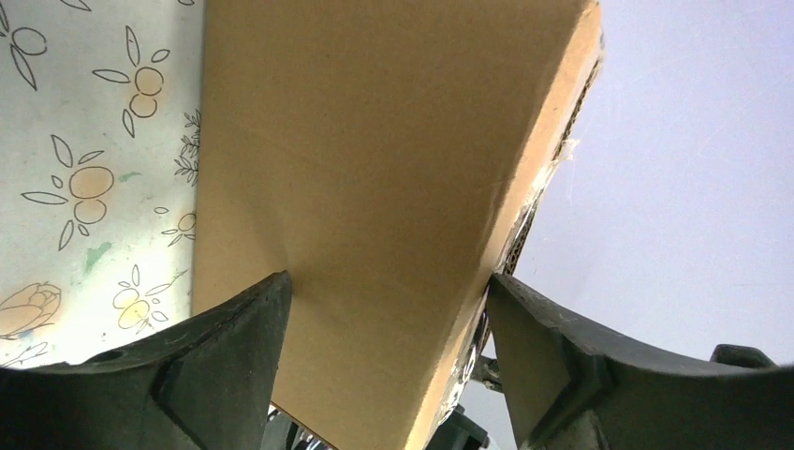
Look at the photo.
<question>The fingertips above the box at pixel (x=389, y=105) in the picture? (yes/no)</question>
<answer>No</answer>
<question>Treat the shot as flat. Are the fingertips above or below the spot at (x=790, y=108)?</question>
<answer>Below</answer>
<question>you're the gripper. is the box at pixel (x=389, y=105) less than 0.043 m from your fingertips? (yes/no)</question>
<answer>No</answer>
